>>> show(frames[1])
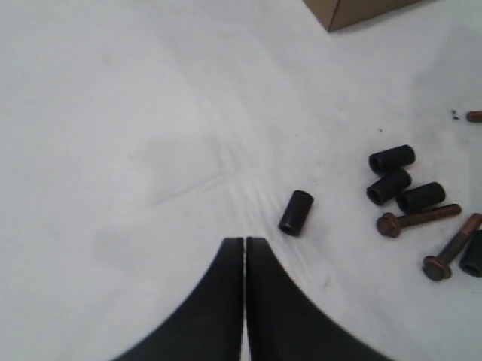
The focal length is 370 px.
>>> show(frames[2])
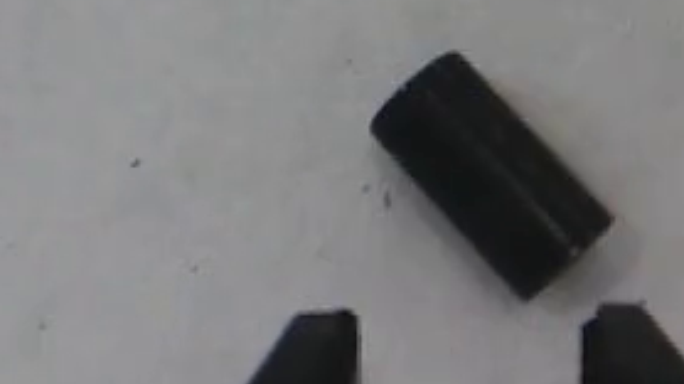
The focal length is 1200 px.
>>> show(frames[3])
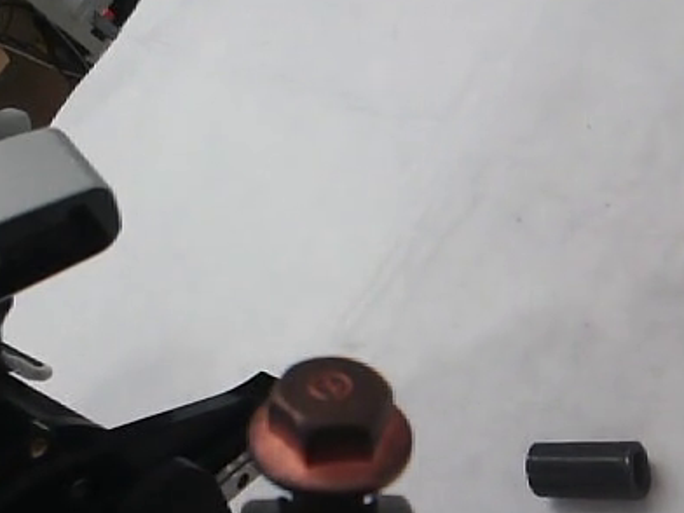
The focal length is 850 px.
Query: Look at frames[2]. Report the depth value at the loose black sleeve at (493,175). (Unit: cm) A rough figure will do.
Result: 16
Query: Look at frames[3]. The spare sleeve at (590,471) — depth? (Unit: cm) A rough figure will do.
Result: 26
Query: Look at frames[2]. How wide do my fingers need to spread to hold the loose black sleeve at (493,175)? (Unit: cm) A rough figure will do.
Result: 2
